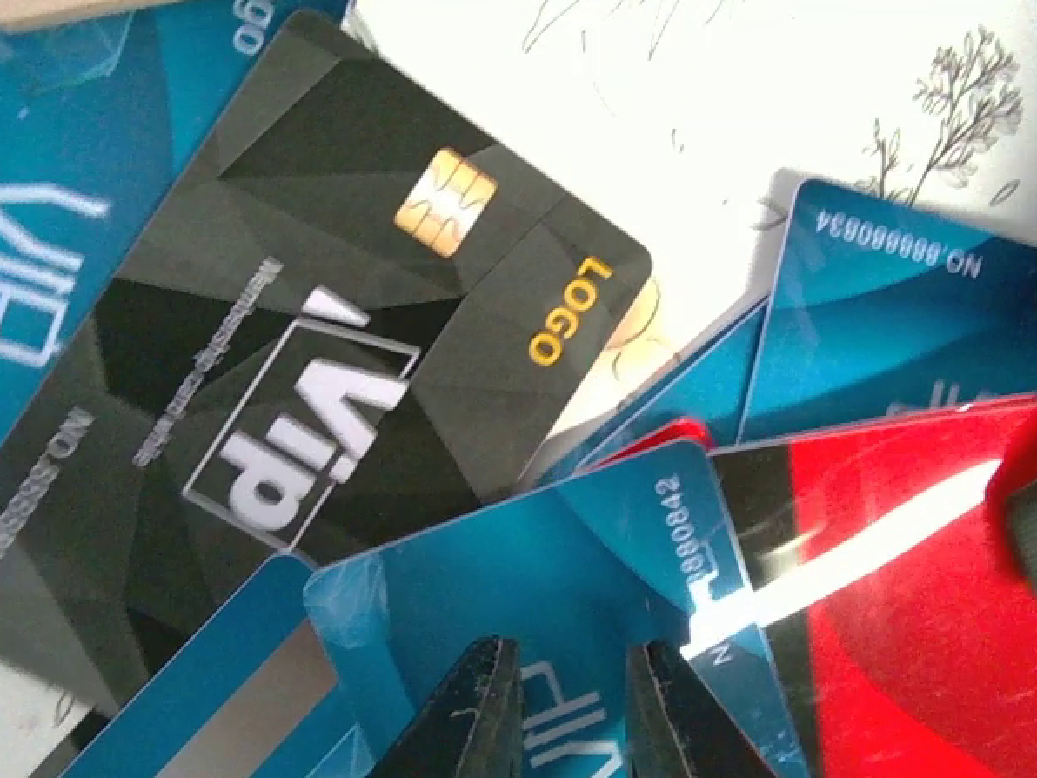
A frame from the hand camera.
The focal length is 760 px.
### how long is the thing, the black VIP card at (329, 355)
86 millimeters

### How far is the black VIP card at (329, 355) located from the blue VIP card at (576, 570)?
41 millimeters

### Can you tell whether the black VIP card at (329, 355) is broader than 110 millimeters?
no

